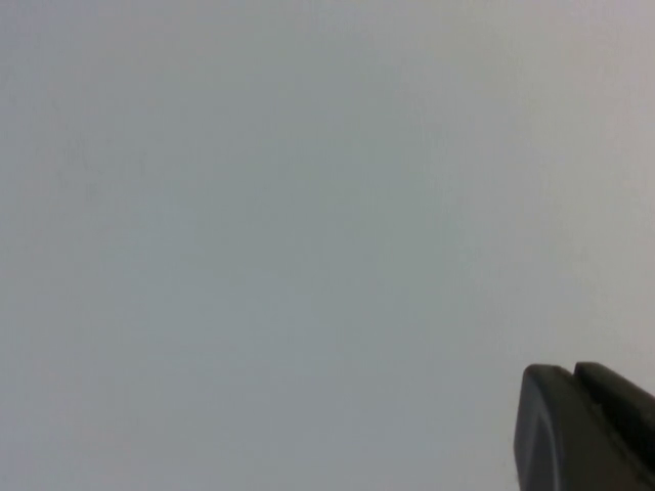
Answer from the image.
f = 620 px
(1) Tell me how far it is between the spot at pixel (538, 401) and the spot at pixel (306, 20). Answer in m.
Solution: 0.285 m or so.
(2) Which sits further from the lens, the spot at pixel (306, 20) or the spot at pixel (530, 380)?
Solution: The spot at pixel (306, 20), it's more distant.
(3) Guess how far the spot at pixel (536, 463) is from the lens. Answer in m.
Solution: 0.101 m or so.
